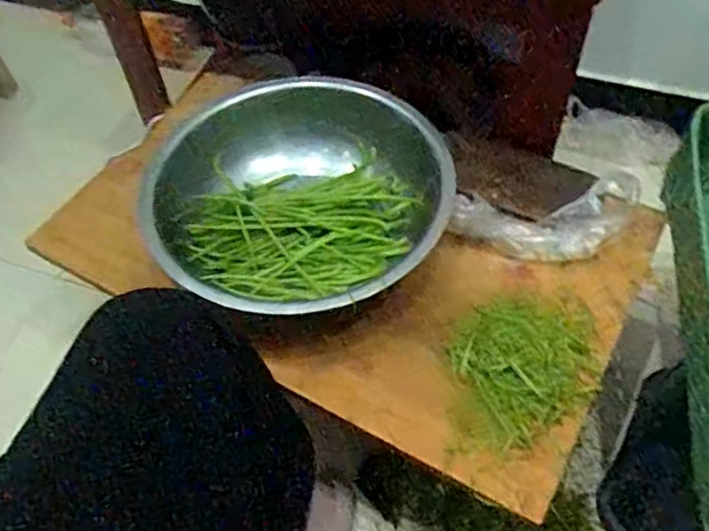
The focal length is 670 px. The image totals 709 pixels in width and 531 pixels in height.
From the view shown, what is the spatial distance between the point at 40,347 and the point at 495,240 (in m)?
0.775

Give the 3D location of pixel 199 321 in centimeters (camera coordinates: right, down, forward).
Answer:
(-14.3, 5.1, 62.0)

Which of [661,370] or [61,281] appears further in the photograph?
[61,281]

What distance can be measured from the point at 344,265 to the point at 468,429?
0.748ft

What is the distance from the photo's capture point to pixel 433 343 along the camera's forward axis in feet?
2.276

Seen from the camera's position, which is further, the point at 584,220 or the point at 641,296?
the point at 641,296

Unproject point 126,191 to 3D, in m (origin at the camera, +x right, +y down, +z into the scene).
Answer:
(-0.271, -0.089, 0.798)

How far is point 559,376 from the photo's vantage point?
654 mm

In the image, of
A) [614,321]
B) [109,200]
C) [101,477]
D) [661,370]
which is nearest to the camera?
[101,477]

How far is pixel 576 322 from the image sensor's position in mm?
695

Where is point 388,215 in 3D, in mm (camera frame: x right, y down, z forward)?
(39, -58, 766)

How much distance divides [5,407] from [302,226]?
0.675 meters

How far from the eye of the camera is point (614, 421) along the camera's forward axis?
2.952 ft

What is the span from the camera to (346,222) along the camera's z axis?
2.492 feet

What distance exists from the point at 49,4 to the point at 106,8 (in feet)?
0.630

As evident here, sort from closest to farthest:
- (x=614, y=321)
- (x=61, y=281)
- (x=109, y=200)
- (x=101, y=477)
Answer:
(x=101, y=477) → (x=614, y=321) → (x=109, y=200) → (x=61, y=281)

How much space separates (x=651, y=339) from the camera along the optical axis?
0.954 meters

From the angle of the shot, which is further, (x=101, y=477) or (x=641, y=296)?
(x=641, y=296)

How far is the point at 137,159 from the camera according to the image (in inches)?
32.95

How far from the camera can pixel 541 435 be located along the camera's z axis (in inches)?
24.98

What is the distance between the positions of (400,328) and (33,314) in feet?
2.254

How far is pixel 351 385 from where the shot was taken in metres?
0.670

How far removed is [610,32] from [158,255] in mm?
801
